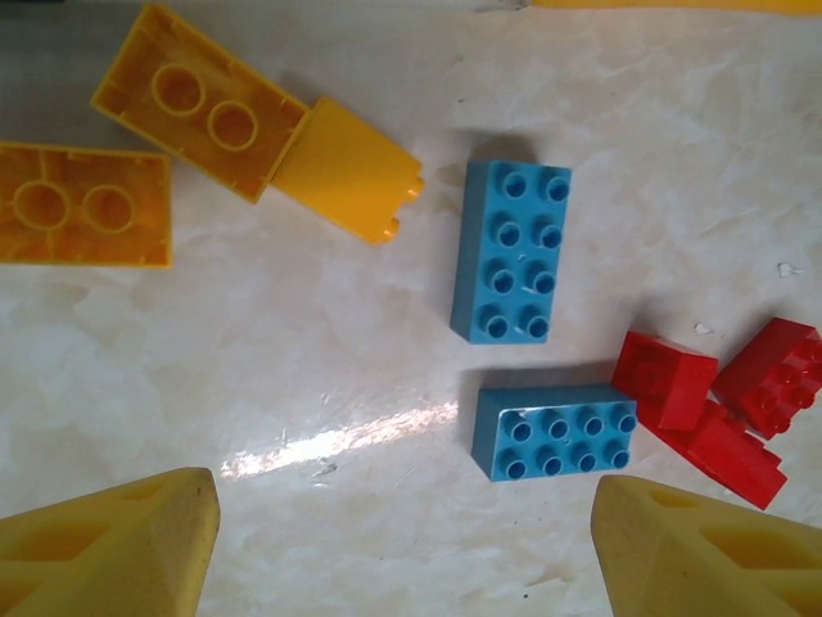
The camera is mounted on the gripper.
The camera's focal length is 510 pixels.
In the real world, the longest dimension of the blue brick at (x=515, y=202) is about 6.2 cm.
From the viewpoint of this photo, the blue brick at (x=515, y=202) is 17.1 cm away.
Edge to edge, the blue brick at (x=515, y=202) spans 3.5 cm.
